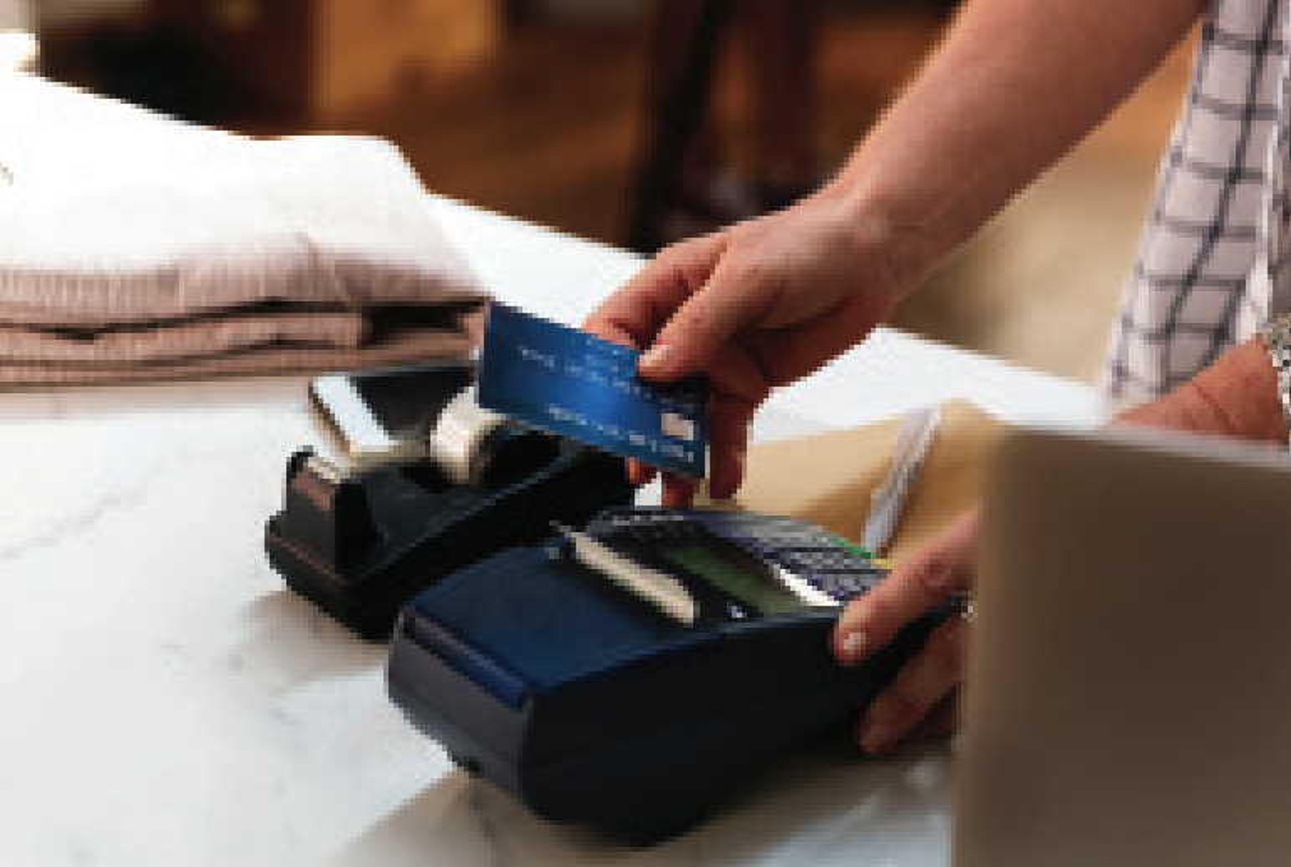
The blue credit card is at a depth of 41 inches.
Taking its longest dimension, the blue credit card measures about 4 inches.
